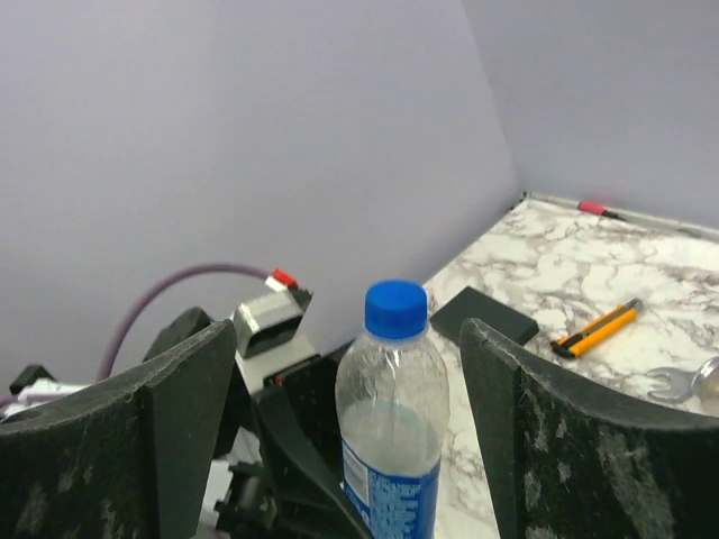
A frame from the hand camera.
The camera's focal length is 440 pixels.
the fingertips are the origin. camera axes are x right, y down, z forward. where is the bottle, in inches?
[0.7, 1.4, 2.5]

